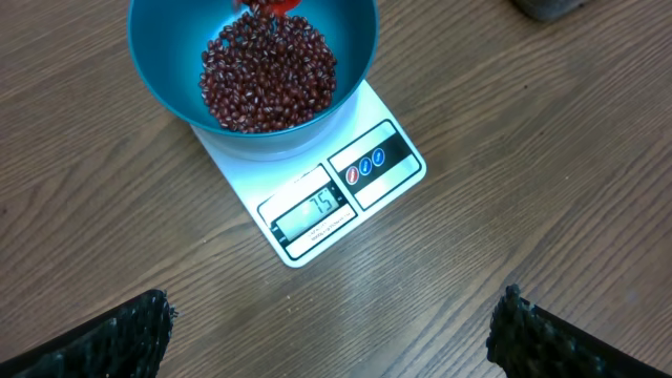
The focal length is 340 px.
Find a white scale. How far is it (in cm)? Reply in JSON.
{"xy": [311, 193], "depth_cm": 29.4}
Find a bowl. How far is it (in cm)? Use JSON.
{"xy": [173, 25], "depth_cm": 26.2}
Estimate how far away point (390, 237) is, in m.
0.310
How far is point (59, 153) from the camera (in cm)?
30.8
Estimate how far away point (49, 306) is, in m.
0.283
